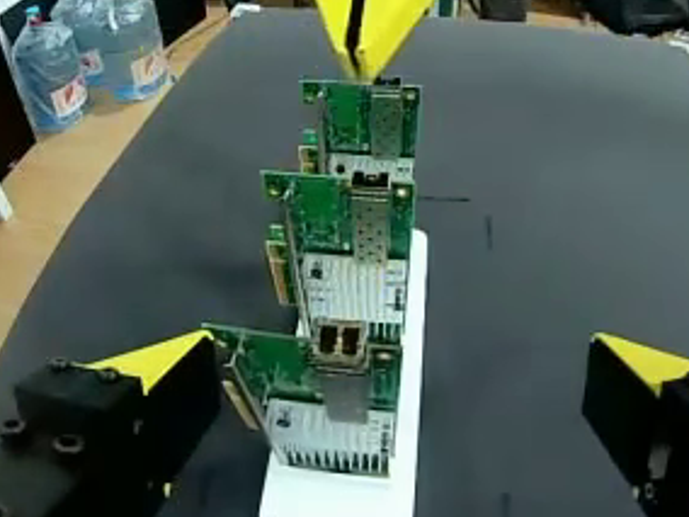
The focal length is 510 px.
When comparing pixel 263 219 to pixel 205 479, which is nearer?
pixel 205 479

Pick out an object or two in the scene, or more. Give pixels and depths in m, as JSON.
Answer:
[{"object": "network port", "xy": [331, 348], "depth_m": 0.152}]

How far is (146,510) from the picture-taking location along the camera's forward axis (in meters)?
0.080

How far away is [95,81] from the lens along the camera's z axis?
185.6 cm

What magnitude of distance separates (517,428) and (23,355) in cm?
33.7

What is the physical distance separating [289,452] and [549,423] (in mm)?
157

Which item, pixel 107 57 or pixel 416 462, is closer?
pixel 416 462

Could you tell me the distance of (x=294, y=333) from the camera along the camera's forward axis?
0.337m

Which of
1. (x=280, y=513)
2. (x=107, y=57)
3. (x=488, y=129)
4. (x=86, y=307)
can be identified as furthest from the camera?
(x=107, y=57)

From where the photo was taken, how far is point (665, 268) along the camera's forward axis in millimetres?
348

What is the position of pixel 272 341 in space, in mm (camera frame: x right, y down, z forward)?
(-23, 27, 161)

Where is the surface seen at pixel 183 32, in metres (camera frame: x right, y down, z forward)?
(-0.842, -1.092, 2.302)

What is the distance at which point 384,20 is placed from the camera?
14.2cm

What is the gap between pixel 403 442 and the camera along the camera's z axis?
0.916 ft

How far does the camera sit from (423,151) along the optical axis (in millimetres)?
455

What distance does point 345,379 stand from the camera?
15.9 centimetres

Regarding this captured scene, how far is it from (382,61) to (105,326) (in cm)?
28.7

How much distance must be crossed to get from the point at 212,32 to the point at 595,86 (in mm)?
2233
